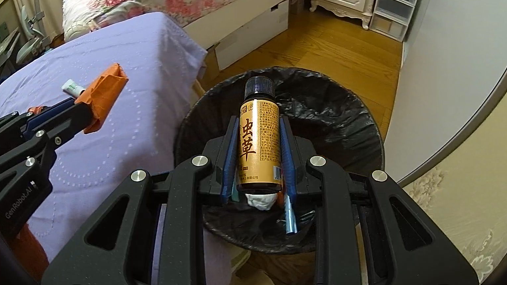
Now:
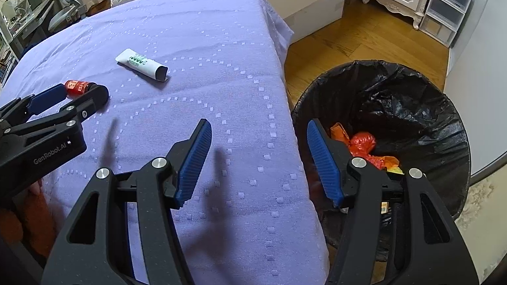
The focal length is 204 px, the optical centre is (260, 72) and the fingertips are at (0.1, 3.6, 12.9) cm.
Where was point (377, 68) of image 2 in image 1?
[272, 73]
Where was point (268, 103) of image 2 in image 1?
[138, 110]
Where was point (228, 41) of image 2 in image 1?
[127, 68]
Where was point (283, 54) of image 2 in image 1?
[193, 72]
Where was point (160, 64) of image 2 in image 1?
[84, 88]
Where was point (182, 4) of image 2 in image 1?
[109, 39]
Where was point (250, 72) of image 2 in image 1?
[133, 89]
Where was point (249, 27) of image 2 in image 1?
[144, 54]
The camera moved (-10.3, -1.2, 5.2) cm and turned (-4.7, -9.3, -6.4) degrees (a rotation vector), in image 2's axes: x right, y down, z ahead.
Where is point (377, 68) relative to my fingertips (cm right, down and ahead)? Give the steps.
Match in image 1: (272, 73)
Lens distortion: too large to triangulate
Depth by eye ≈ 27.2 cm
Right of the camera ≈ 17.7 cm
Down from the camera ≈ -0.6 cm
From the fingertips = (right, down, depth) - fingertips = (17.7, -0.6, 27.2) - (0.1, 3.6, 12.9) = (17.6, -4.2, 14.3) cm
Between the fingers? no
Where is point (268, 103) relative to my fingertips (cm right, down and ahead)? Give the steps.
Match in image 1: (138, 110)
Lens distortion: too large to triangulate
Depth by eye ≈ 15.1 cm
Right of the camera = (x - centre x) · depth / focal length = (268 - 260) · 15.1 / 204 = 0.6 cm
Down from the camera = (y - centre y) · depth / focal length = (103 - 72) · 15.1 / 204 = 2.3 cm
From the fingertips = (right, down, depth) - fingertips = (0.6, 2.3, 15.1) - (0.1, 3.6, 12.9) = (0.5, -1.3, 2.2) cm
Between the fingers? no
